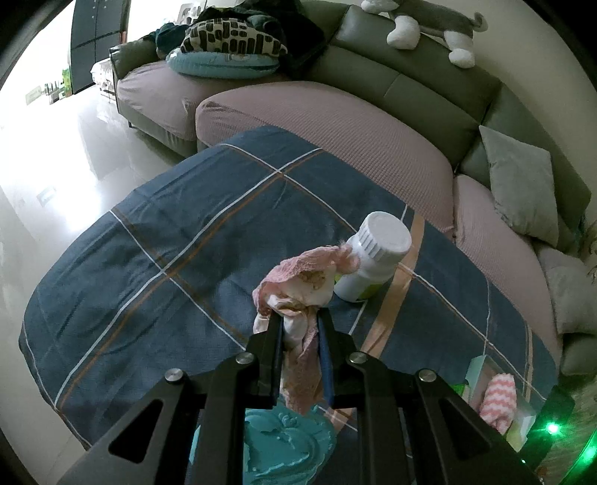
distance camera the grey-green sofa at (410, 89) From the viewpoint of this photo, the grey-green sofa at (410, 89) is 64.4 centimeters away.
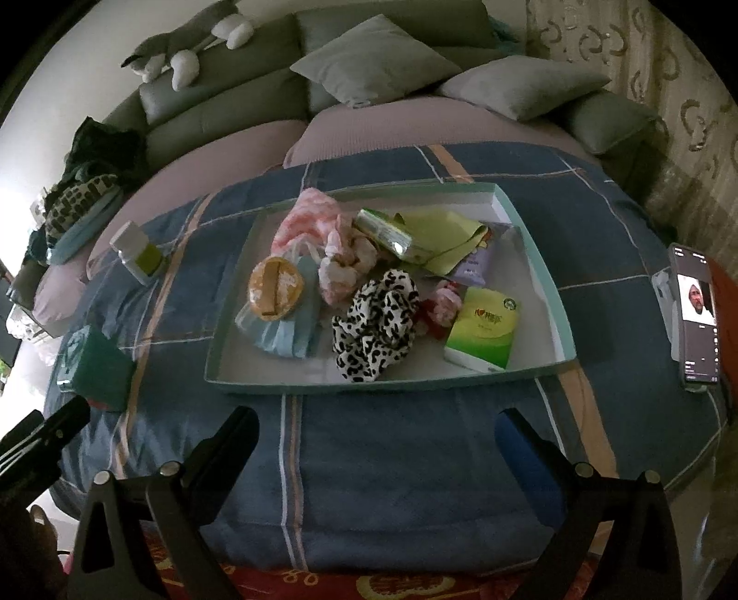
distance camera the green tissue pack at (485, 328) From the viewpoint of this photo, the green tissue pack at (485, 328) is 19.8 centimeters away.
